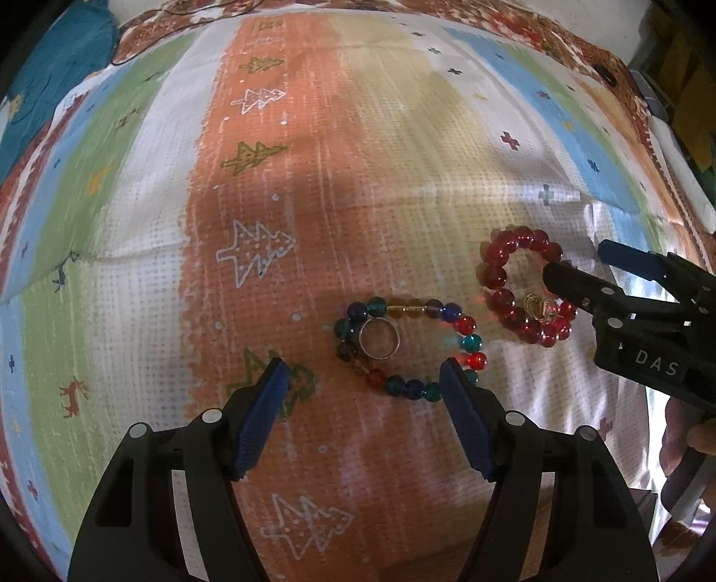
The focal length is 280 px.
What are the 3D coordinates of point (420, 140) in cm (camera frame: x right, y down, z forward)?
(3.8, -10.2, 15.8)

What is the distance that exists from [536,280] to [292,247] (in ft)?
0.455

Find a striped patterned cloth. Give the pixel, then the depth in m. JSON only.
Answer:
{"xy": [313, 157], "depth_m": 0.146}

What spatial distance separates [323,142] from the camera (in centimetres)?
15.1

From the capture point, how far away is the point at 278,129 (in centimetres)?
15.2

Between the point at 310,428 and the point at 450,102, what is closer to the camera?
the point at 310,428

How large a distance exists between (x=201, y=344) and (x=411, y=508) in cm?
12.6

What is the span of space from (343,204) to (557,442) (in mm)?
142

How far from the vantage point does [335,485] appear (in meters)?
0.100

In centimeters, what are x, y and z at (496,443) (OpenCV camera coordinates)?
(4.0, 4.4, 6.6)

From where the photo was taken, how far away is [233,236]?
0.422 feet

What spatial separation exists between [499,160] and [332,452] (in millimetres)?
205

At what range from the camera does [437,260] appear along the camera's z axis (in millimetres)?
137

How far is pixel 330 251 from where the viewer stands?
5.22 inches

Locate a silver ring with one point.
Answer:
(379,343)

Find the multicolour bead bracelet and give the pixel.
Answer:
(410,347)

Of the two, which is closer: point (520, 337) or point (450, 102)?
point (520, 337)

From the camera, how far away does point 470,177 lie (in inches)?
5.98

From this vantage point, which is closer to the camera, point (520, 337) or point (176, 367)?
point (176, 367)

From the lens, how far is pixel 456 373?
0.098 meters
